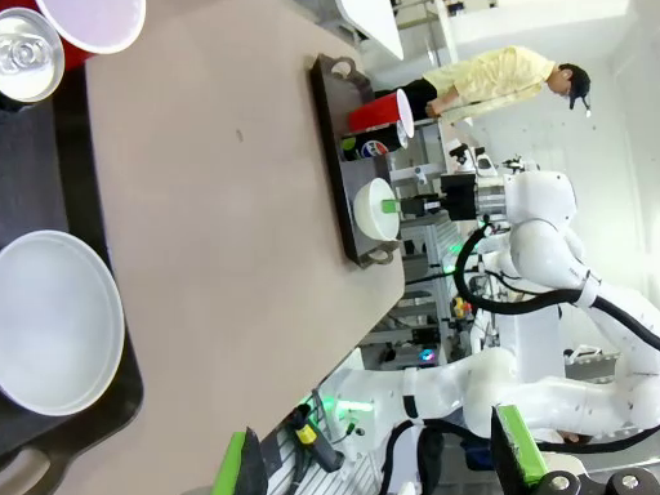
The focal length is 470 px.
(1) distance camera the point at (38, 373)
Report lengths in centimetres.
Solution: 27.1
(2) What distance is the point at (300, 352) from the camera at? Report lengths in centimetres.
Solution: 67.2
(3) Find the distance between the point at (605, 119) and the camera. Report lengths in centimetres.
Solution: 401.8
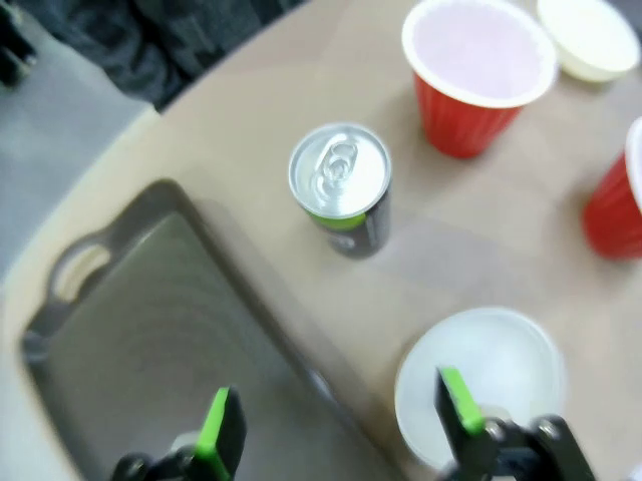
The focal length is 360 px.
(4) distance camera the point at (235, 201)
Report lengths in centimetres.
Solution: 29.4
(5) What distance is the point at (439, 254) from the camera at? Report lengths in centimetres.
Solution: 27.4
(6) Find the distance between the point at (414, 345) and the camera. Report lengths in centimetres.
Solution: 25.9
